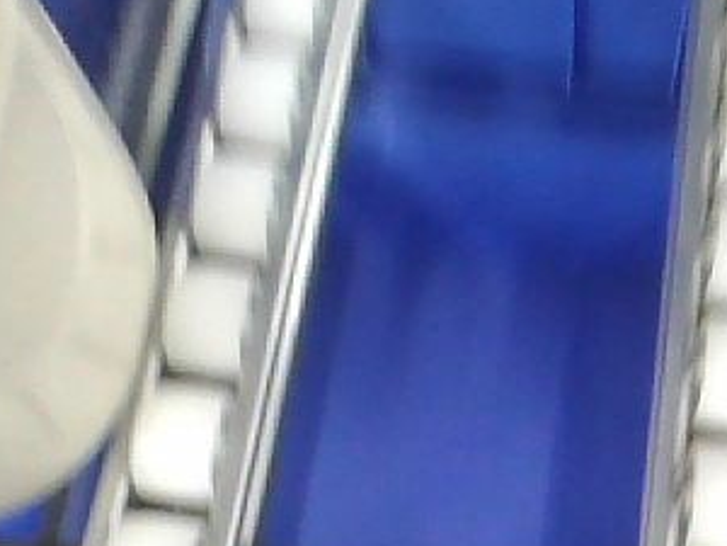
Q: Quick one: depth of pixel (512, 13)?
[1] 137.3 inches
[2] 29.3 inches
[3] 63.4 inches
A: [2]
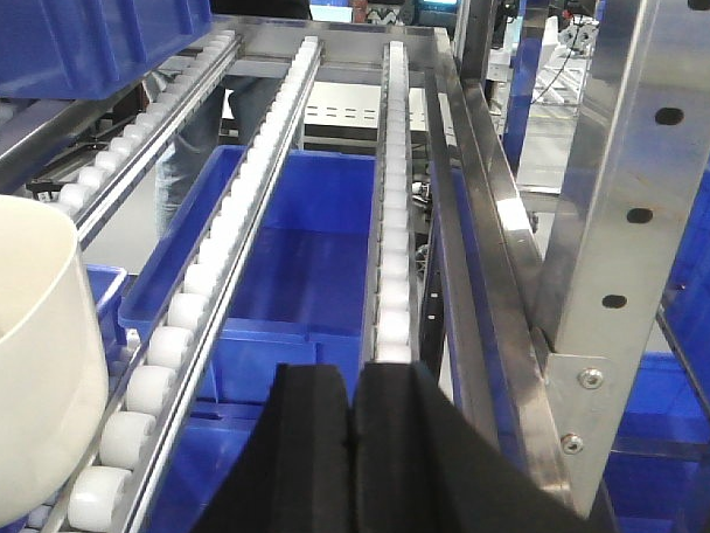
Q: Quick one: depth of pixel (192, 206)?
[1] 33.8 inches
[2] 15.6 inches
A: [1]
